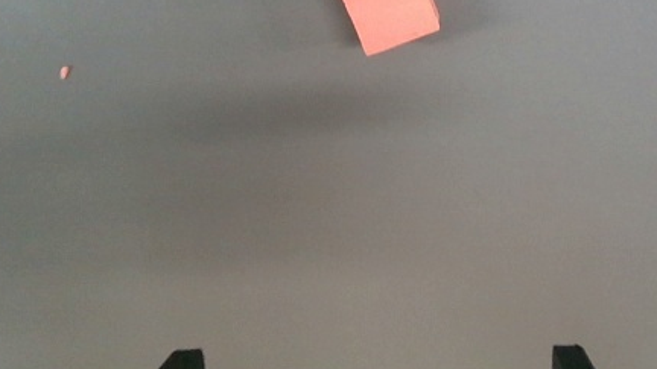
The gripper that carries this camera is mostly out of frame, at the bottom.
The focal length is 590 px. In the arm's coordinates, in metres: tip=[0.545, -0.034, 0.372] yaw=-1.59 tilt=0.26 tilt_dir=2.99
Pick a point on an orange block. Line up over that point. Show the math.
Orange block: at (387, 0)
Going straight down, the gripper lands at: (416, 55)
Gap right in the picture ≈ -0.020 m
Gap up in the picture ≈ 0.053 m
Picture right, in the arm's axes = (cos(yaw), sin(yaw)) = (cos(-1.59), sin(-1.59)) = (-0.019, -1.000)
Picture up, in the arm's axes = (-sin(yaw), cos(yaw)) = (1.000, -0.019)
Move = gap right × picture right + gap up × picture up = -0.020 × (-0.019, -1.000) + 0.053 × (1.000, -0.019) = (0.053, 0.019) m
New position = tip + move = (0.545, -0.034) + (0.053, 0.019) = (0.598, -0.015) m
Distance to move = √(0.053² + 0.019²) = 0.056 m
Lined up before the move (within 0.02 m)? 0.056 ≥ 0.02, so no
